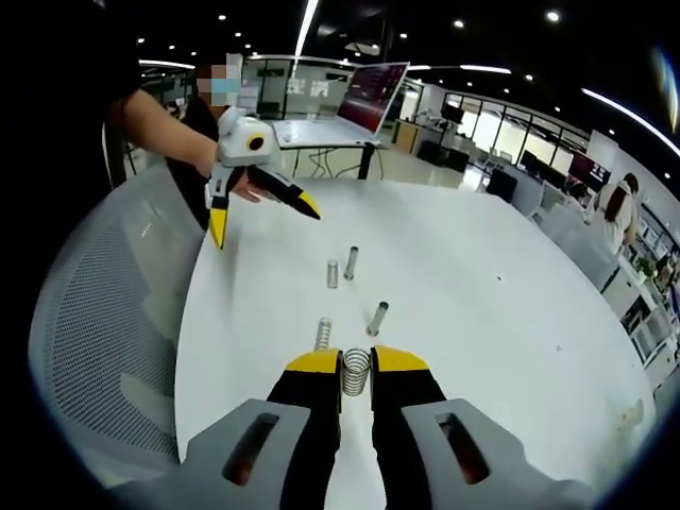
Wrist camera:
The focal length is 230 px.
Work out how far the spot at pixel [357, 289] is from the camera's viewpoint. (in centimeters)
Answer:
The depth is 33.8 cm.
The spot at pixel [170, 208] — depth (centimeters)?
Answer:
That's 29.3 cm.
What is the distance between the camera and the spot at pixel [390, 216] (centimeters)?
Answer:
It's 55.3 cm away.
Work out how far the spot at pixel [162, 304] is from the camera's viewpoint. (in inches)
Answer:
9.0 in from the camera.
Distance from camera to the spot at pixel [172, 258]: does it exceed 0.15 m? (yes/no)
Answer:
Yes.
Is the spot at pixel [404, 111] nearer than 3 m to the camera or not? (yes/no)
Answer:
No.
